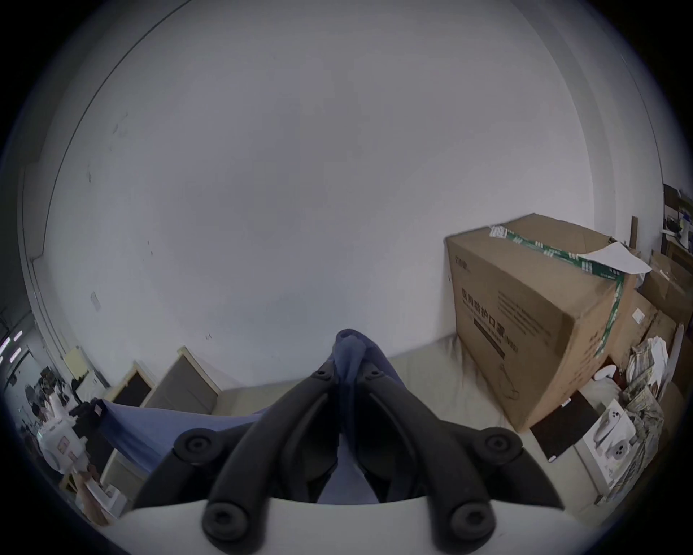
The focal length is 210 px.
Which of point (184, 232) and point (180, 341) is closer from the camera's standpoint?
point (184, 232)

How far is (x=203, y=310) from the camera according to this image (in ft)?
2.846

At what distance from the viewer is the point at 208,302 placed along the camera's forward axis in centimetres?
84.9

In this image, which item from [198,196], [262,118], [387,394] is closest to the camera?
[387,394]

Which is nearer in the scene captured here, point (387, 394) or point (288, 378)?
point (387, 394)

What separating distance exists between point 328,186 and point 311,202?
85 millimetres

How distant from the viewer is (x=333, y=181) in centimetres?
68.1

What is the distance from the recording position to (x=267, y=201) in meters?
0.701

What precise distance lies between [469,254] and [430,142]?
1.450 ft

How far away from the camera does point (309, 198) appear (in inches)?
27.65

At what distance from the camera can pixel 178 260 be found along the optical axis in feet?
2.517

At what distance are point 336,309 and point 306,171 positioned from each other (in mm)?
566

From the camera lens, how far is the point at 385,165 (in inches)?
25.93

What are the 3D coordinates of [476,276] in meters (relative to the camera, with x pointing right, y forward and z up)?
(0.435, 0.595, 0.004)

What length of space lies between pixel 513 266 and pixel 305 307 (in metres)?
0.776

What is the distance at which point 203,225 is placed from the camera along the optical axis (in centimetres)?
71.7

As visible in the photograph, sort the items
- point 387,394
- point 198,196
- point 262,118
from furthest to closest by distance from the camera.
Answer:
point 198,196 → point 262,118 → point 387,394

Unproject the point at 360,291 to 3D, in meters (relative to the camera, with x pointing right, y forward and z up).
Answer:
(0.059, 0.845, -0.058)

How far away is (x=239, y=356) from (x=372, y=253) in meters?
0.887

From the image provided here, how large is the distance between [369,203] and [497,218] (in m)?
0.581

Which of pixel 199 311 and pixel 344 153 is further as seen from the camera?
pixel 199 311

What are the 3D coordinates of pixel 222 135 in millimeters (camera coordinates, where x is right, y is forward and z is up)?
(-488, 585, 561)

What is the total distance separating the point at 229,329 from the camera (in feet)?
2.978
